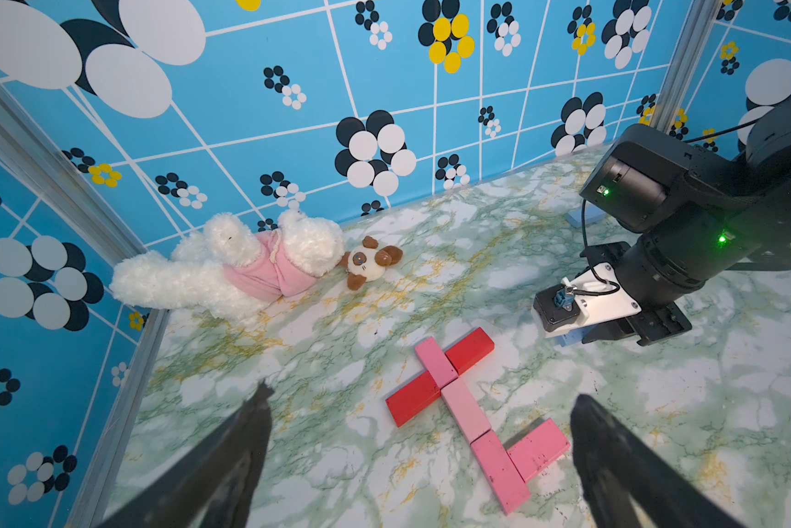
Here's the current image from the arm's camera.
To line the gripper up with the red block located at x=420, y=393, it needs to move 0.007 m to the right.
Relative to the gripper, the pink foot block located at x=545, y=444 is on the right.
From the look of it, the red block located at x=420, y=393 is 0.372 m from the camera.
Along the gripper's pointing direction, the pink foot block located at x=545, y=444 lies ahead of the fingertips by 0.133 m.
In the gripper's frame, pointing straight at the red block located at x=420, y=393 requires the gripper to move down.
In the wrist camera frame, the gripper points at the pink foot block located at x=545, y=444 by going down.
